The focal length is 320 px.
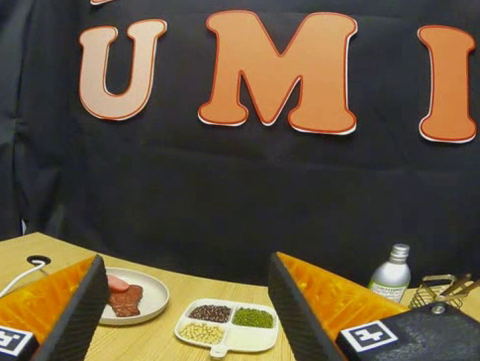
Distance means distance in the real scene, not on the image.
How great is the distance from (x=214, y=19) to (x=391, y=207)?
0.72 m

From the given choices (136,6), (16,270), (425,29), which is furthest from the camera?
(136,6)

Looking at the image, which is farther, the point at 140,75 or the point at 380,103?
the point at 140,75

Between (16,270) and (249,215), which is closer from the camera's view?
(16,270)

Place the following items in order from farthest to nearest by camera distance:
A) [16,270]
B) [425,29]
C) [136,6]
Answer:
1. [136,6]
2. [425,29]
3. [16,270]

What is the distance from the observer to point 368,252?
29.13 inches

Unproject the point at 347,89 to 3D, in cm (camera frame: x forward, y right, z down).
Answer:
(71.6, 26.3, -23.4)

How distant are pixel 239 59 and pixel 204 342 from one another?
71.3cm

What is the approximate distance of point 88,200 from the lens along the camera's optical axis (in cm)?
95.9

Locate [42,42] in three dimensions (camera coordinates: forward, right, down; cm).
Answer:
(92.6, -72.1, -56.4)

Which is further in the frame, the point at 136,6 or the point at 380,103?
the point at 136,6

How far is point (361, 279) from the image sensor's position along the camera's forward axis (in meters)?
0.75

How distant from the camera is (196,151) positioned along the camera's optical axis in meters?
0.82

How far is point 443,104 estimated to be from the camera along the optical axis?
2.177 ft

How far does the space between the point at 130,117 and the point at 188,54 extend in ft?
0.87

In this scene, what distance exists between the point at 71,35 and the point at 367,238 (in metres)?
1.17

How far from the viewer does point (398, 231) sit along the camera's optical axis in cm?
71.9

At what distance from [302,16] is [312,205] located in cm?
54.1

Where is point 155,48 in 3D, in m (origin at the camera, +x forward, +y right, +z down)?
(0.829, -0.234, -0.428)

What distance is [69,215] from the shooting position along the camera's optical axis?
1.02 meters

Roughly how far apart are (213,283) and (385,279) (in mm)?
367

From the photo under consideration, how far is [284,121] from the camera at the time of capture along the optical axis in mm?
761

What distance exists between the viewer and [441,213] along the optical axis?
2.262 ft
